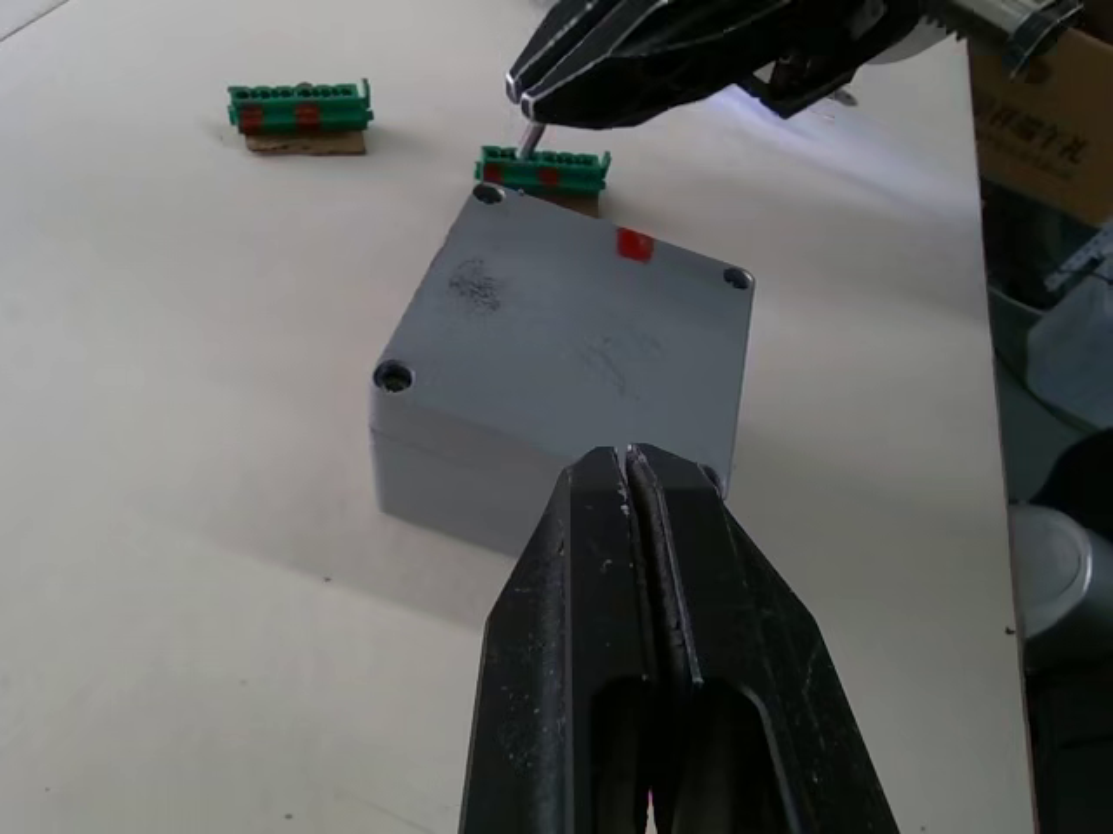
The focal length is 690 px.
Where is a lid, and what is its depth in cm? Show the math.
Position in the image: (567, 330)
Edges: (410, 304), (738, 407)
Span in pixels = √((738 − 410)² + (407 − 304)²) = 344 px
True span ≈ 7.6 cm
Depth = focal length × true span ÷ span in pixels = 690 × 7.6 ÷ 344 = 15.2 cm
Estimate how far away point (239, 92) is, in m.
0.239
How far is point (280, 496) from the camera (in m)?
0.180
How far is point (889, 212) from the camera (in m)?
0.305
